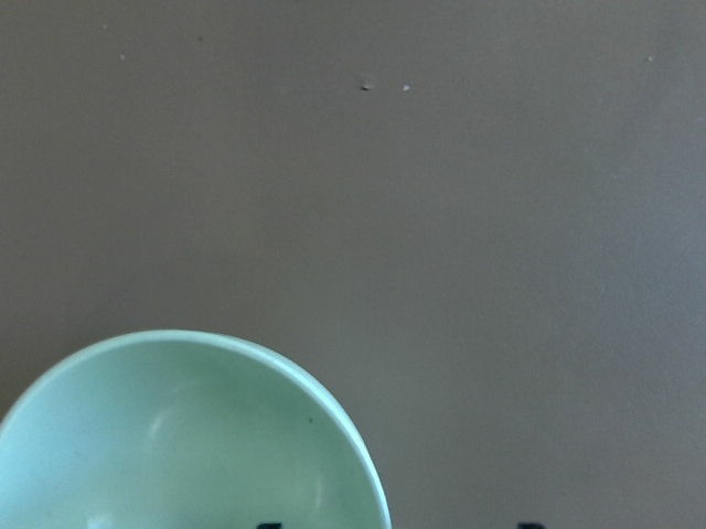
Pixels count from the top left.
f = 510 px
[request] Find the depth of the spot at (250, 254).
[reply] 21.1cm
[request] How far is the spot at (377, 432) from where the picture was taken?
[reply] 20.9cm
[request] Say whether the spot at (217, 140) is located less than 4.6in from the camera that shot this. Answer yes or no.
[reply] no
